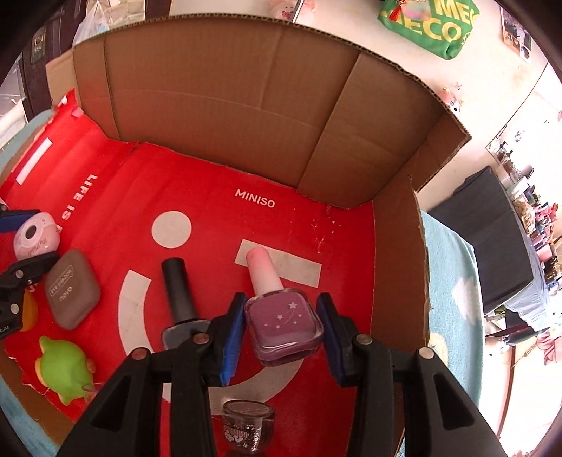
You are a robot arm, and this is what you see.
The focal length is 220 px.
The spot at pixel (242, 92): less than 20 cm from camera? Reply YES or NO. YES
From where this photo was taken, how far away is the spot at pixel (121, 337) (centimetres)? Its depth is about 10.3 cm.
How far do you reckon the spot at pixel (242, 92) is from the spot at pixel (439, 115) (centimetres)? They're about 13.4 cm apart.
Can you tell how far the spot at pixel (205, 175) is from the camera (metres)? I'd say 0.178 m.
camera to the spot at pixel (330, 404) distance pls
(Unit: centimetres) It's 11.7 cm away.
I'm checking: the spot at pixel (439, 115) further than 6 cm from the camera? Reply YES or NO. YES
